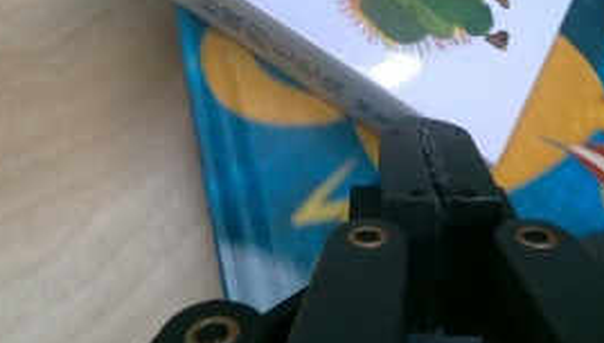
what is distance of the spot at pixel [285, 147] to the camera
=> The depth is 4.3 in.
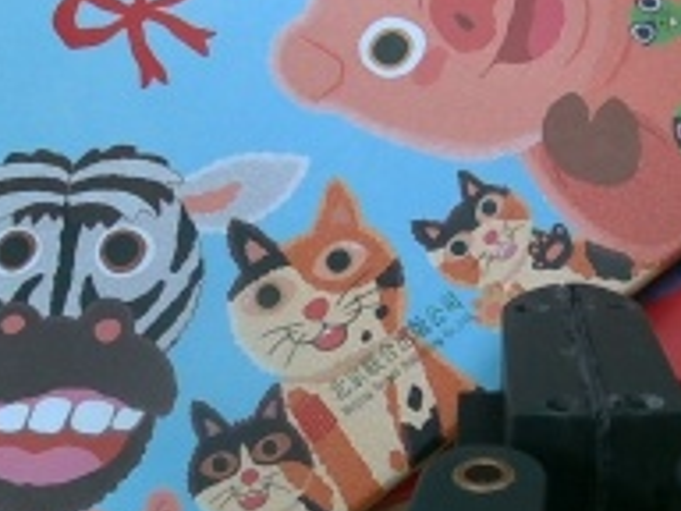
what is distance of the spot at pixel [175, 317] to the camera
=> The depth is 4.0 in.
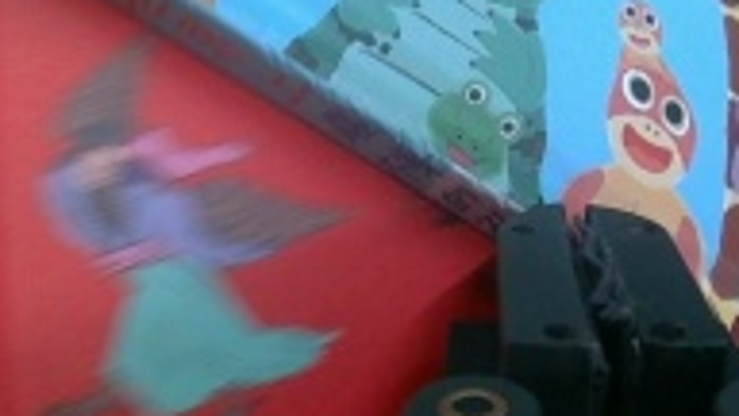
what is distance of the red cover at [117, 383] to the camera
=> The depth is 3.8 in.
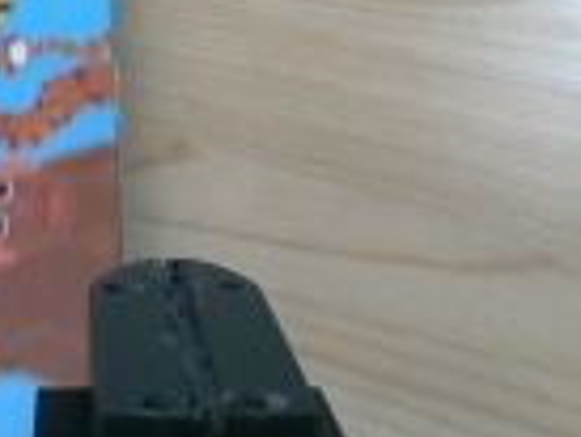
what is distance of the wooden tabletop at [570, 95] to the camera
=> The depth is 7.3 in.
